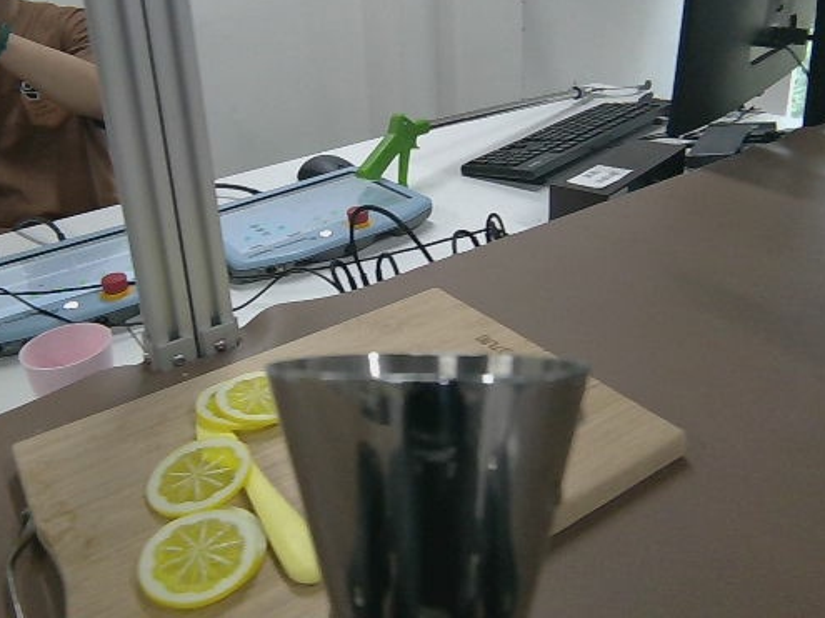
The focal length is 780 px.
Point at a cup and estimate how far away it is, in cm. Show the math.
Pixel: (429, 458)
Edges: (299, 485), (559, 485)
Size in the image = 559 - 299 = 260 px
Actual size: about 4.5 cm
Depth = focal length * actual size / size in the image = 780 * 4.5 / 260 = 13.5 cm
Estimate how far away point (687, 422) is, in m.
0.47
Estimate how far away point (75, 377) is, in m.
0.64
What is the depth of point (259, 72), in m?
2.65
